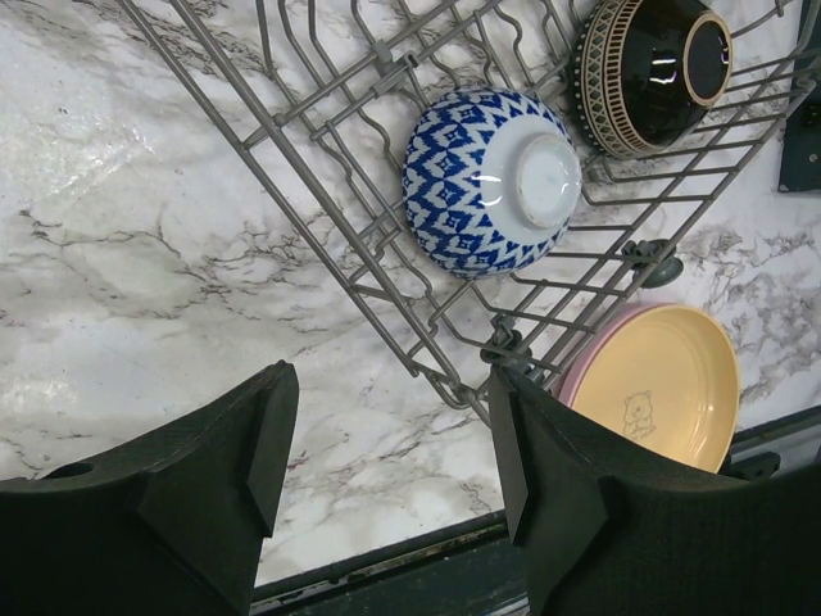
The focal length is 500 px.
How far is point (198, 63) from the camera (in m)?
0.24
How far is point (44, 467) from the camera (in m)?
0.24
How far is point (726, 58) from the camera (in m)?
0.32
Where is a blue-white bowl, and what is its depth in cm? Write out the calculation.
Location: (491, 173)
Endpoints: (491, 89), (491, 275)
Size in the image = 275 - 89 = 186 px
Physical size ~ 10.2 cm
Distance = focal length * physical size / size in the image = 500 * 10.2 / 186 = 27.4 cm
